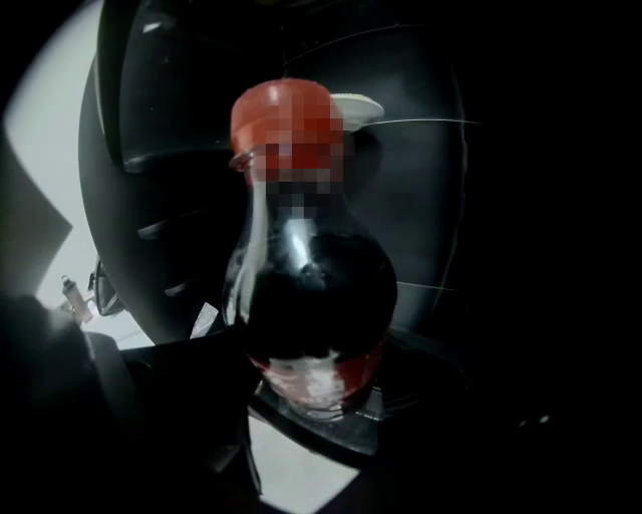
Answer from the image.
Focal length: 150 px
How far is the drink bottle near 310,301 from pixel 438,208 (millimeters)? Close to 192 mm.
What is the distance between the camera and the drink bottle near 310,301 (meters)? It's 0.048 m away.
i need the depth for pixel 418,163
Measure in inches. It's roughly 5.7 in from the lens.
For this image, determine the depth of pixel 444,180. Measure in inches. I'd say 5.4 in.
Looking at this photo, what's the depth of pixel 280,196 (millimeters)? It's about 53 mm away.
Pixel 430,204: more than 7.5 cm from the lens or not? Yes.
